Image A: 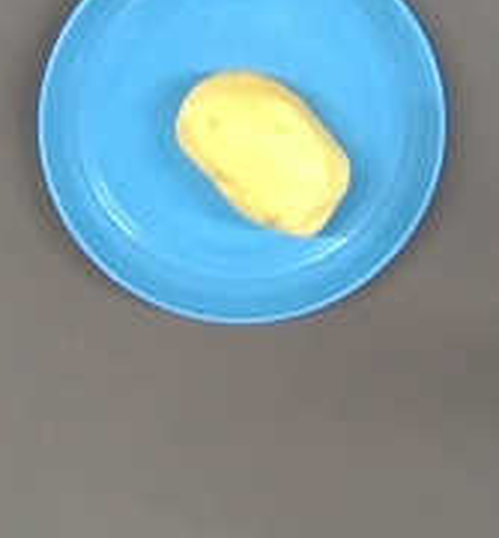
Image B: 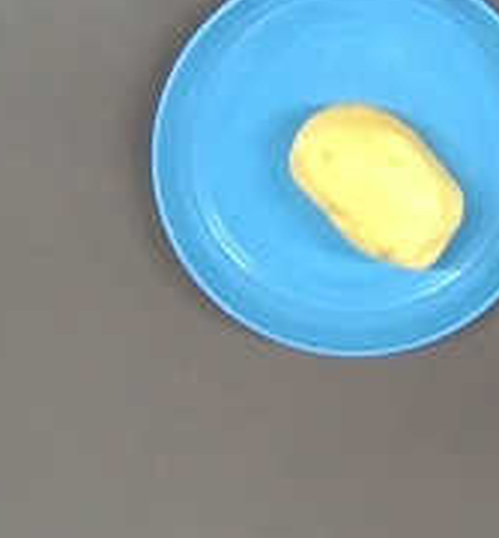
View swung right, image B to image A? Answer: yes
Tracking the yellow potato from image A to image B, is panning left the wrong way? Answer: yes
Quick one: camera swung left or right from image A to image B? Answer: left
